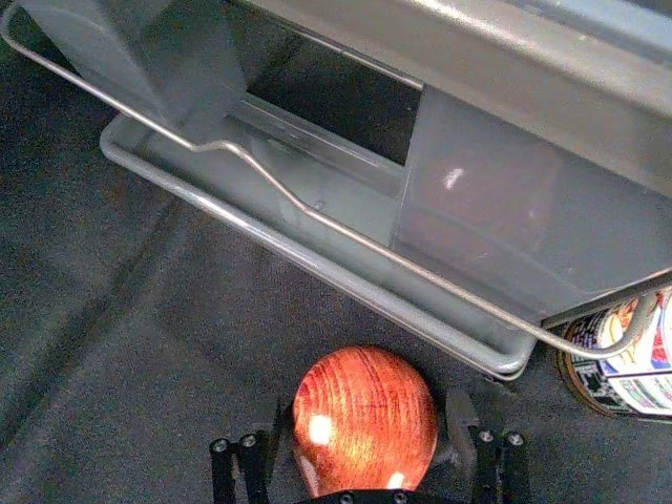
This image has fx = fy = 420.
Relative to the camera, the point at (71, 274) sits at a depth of 0.208 metres.
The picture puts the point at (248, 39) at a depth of 0.255 metres.
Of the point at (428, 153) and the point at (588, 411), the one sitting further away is the point at (588, 411).
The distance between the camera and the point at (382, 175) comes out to 0.213 metres.
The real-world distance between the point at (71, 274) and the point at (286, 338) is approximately 0.115 metres.
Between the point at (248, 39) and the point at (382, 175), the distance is 0.129 metres.
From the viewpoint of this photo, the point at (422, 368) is 0.192 metres away.
